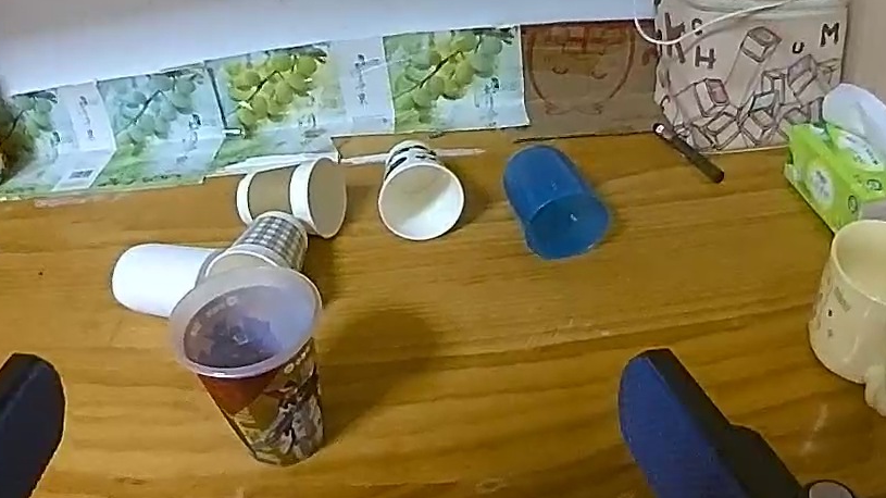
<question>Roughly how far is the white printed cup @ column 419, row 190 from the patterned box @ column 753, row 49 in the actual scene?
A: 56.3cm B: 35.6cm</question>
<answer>B</answer>
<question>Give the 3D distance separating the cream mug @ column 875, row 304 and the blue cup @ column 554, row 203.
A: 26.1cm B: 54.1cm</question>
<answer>A</answer>
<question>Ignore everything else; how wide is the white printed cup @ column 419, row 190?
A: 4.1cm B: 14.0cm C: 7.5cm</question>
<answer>C</answer>
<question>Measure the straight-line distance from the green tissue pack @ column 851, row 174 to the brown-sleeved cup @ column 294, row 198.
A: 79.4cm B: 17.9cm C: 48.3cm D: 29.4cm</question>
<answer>C</answer>
